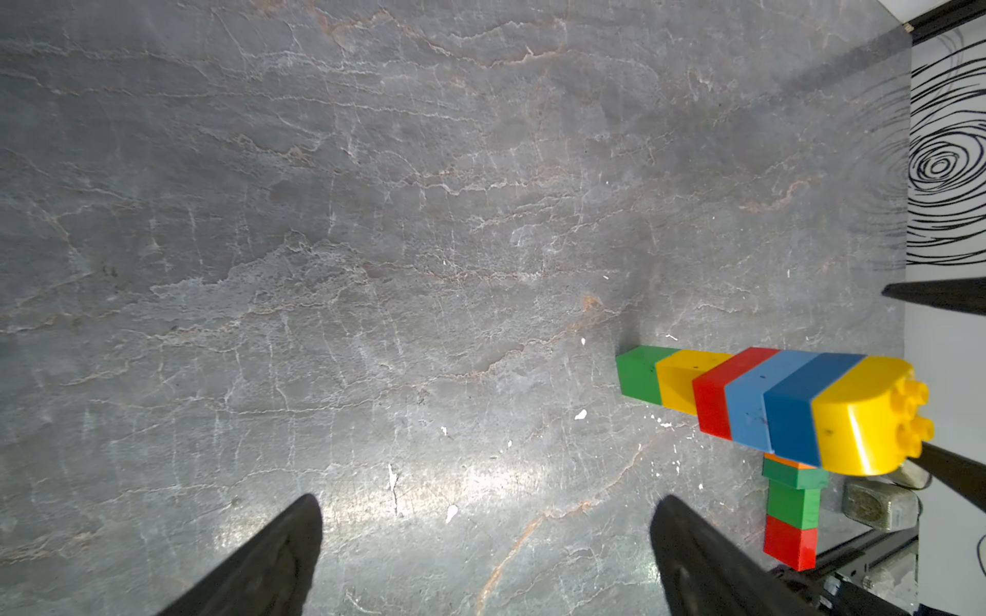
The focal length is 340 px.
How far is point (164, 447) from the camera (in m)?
0.163
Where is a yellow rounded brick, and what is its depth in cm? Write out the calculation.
Location: (871, 430)
Opposite edges: (862, 360), (883, 473)
Span in the image = sqrt((883 - 862)^2 + (473 - 360)^2) = 115 px
Physical span ≈ 5.1 cm
Depth = focal length * physical span / span in the image = 340 * 5.1 / 115 = 15.1 cm
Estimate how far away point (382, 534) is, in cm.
20.5
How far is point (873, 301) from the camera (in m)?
0.490
